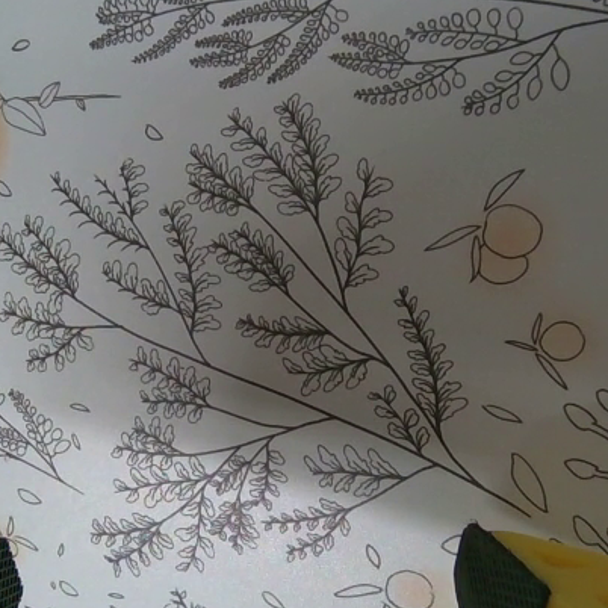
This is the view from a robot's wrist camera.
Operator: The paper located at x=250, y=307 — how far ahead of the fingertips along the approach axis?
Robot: 37 millimeters.
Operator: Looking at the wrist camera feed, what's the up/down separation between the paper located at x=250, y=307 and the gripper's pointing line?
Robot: 28 millimeters up.
